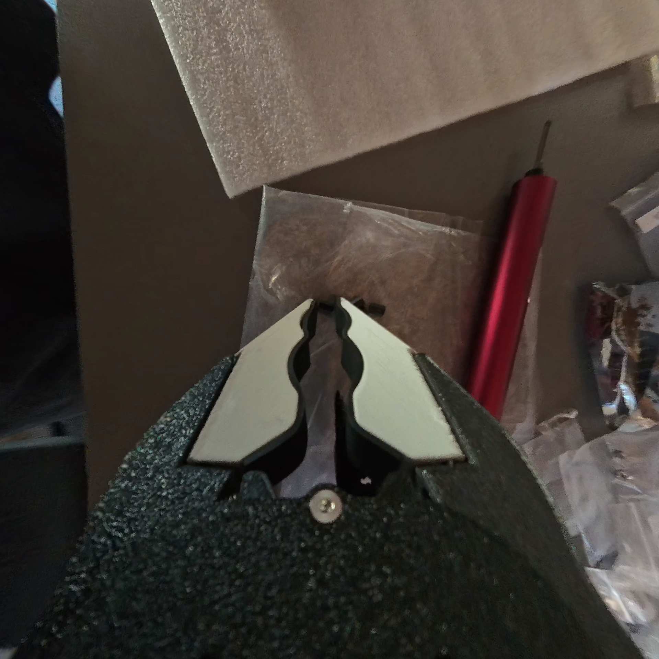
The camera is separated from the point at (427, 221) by 16 cm.
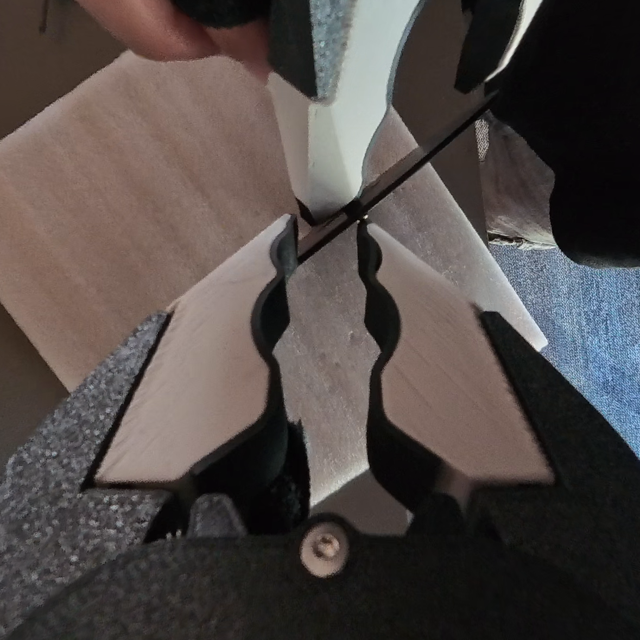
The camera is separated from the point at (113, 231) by 28 cm.
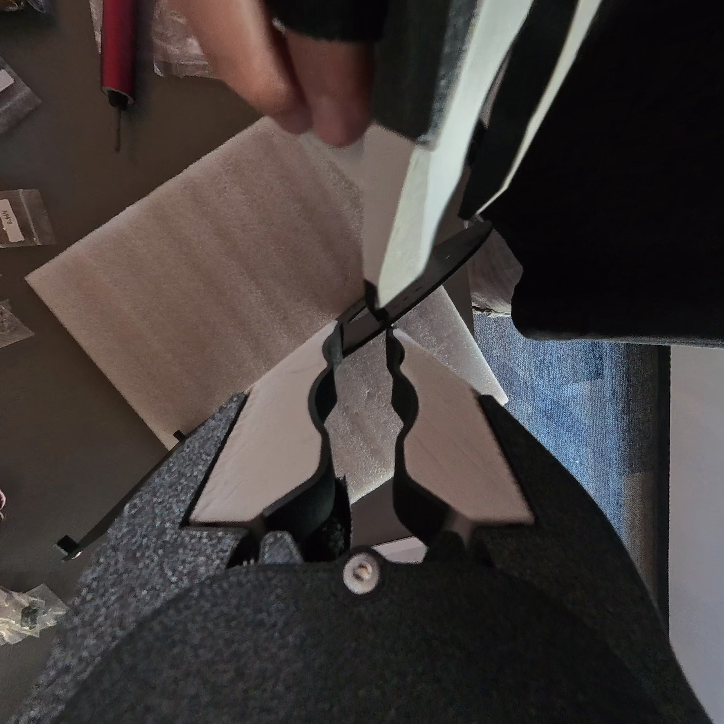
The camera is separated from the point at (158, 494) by 7 cm.
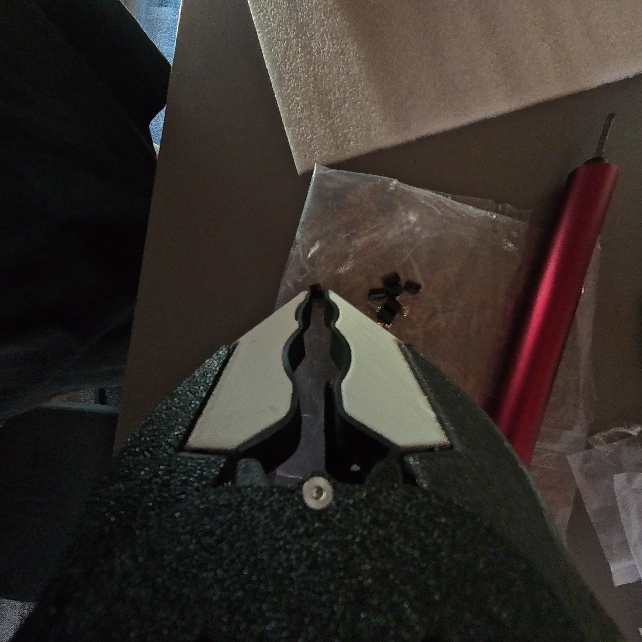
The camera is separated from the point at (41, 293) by 20 cm.
